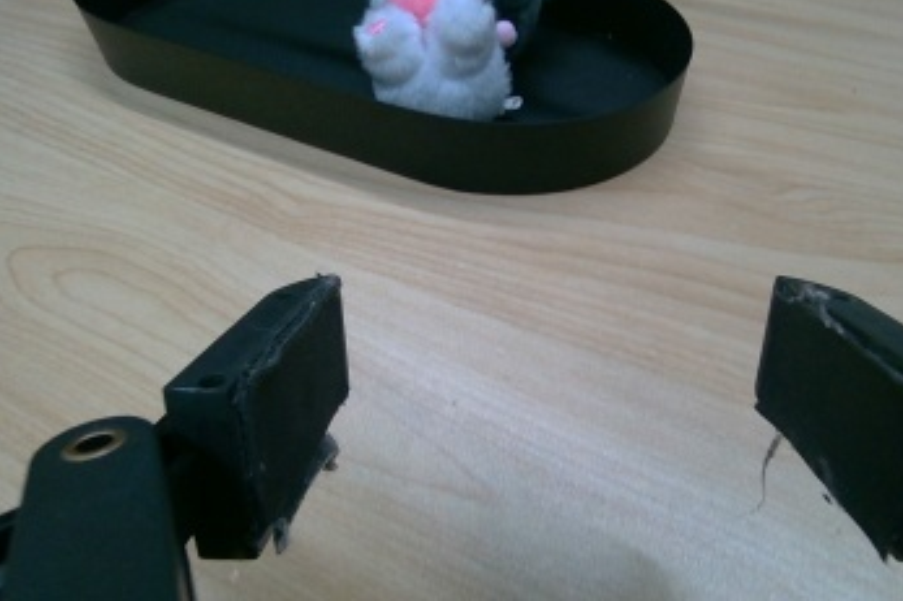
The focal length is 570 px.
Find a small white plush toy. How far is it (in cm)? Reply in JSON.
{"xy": [433, 40], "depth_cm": 19.2}
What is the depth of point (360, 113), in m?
0.201
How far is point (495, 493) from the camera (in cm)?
13.2
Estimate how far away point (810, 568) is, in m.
0.122
